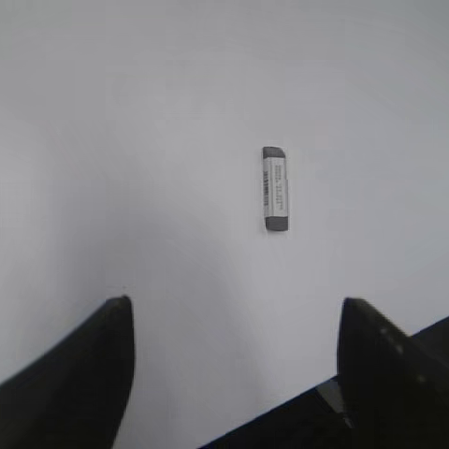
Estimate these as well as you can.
forward gap from the fingertips along the approach axis to the grey-ended white eraser (centimetres)	23.0
left or right from the jaws to the grey-ended white eraser	right
